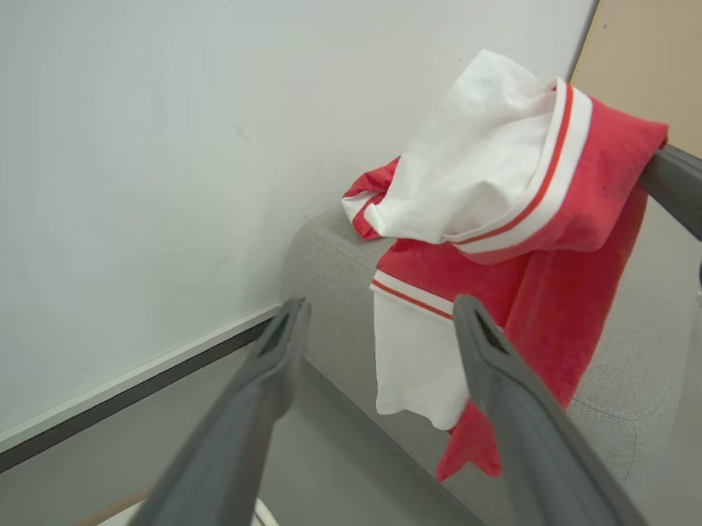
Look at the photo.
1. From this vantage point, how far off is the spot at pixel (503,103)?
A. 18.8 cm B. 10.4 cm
A.
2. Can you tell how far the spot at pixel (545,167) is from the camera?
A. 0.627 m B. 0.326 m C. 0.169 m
C.
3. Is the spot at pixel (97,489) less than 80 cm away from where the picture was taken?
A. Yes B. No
A.
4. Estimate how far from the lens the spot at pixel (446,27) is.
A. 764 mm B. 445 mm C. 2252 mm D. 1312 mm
A.
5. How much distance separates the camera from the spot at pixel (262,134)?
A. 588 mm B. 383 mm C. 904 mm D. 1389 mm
A.
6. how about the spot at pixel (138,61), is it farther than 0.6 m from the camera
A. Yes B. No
B.
